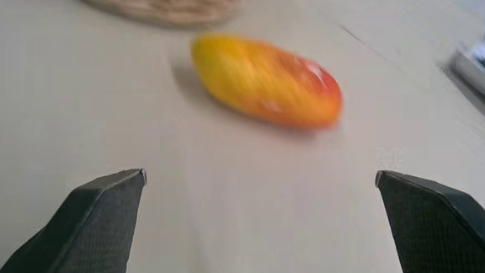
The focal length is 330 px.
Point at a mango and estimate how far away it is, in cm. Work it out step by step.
Location: (269, 84)
Endpoints: (192, 54), (341, 110)
Span in the image = √((341 - 192)² + (110 - 54)²) = 159 px
Real span ≈ 11.3 cm
Depth = focal length × real span / span in the image = 330 × 11.3 / 159 = 23.5 cm
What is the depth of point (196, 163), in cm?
21.4
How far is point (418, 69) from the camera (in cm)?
40.0
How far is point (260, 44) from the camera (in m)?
0.235
